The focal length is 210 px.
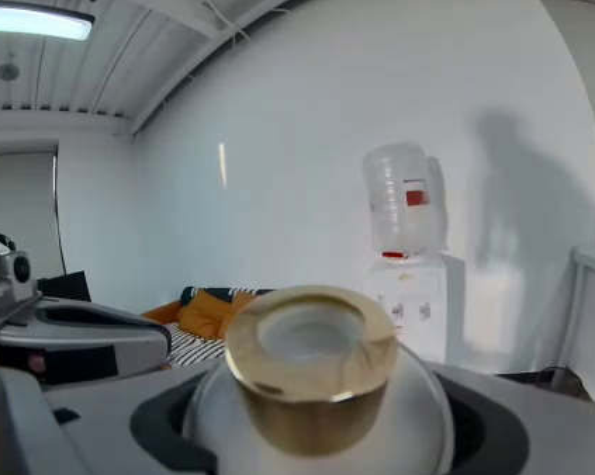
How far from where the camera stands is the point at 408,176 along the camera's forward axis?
0.767 metres

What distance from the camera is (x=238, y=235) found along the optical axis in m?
1.714

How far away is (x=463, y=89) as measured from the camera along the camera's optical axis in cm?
80.1

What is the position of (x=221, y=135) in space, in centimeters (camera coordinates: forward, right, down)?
(172.6, -65.5, -87.3)

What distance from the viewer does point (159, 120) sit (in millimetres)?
2282

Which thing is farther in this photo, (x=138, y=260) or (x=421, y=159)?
(x=138, y=260)

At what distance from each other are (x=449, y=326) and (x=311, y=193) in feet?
3.754

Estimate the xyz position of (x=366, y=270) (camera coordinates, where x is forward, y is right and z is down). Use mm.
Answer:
(1192, 403, 192)

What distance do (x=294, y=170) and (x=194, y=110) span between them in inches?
55.56

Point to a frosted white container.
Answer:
[314,423]

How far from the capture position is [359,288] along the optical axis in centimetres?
122.3

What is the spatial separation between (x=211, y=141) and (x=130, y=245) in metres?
1.714

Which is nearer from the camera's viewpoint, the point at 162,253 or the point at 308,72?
the point at 308,72

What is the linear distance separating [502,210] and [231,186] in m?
1.812

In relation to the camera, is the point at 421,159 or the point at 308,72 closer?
the point at 421,159

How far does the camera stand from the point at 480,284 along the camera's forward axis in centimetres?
85.0

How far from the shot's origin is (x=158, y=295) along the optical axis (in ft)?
8.042

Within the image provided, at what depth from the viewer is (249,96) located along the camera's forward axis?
154.0 cm
